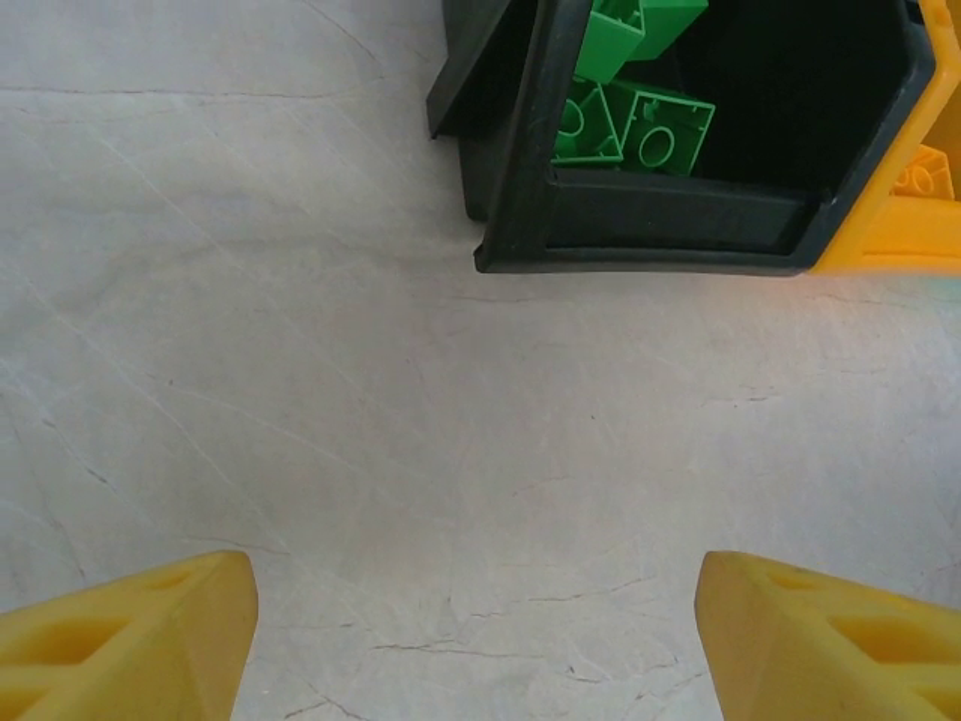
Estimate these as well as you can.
From the point of view of a person staring straight into this camera, is the black container @ (813, 81) toward their left or right?
Answer:
left
If the camera had to face away from the orange bin @ (895, 232), which way would it rotate, left or right?
Answer:
left
